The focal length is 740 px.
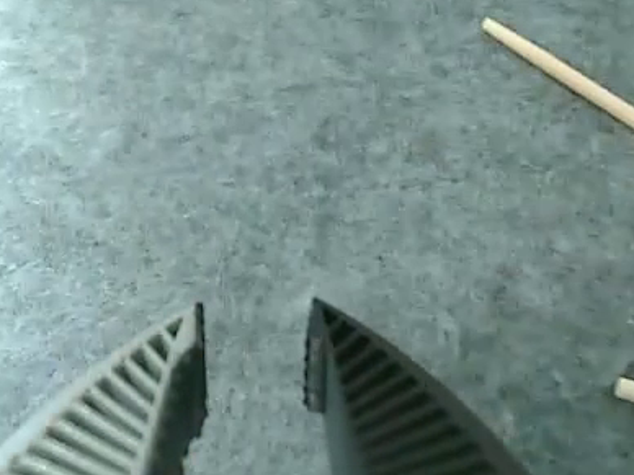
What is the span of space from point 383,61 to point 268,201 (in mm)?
72

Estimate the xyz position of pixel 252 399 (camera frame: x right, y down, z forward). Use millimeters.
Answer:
(-19, 48, 219)

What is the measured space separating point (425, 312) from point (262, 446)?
0.063 m

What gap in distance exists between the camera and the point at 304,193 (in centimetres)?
24.9

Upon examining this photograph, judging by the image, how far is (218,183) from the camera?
0.252 m

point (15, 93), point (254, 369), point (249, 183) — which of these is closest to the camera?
point (254, 369)

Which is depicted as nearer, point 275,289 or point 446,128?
point 275,289

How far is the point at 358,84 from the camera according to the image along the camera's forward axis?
27.0cm

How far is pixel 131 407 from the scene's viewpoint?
0.338 ft

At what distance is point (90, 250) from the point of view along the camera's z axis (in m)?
0.242

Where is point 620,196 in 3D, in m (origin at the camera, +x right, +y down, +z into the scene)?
(0.098, -0.013, 0.246)

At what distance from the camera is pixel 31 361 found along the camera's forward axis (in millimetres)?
226

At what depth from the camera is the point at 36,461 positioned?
0.298 ft

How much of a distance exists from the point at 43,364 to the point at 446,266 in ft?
0.424

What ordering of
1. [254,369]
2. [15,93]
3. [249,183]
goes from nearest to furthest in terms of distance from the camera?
[254,369], [249,183], [15,93]

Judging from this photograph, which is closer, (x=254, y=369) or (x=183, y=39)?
(x=254, y=369)

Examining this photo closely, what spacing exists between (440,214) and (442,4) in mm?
94

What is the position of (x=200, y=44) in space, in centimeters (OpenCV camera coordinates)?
(-4.5, -7.5, 28.2)

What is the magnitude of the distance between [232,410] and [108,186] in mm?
91

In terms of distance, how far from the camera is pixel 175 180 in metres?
0.254

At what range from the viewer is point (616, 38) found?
0.277m

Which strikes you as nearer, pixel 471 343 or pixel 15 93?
pixel 471 343

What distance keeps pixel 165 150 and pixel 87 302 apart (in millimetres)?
61
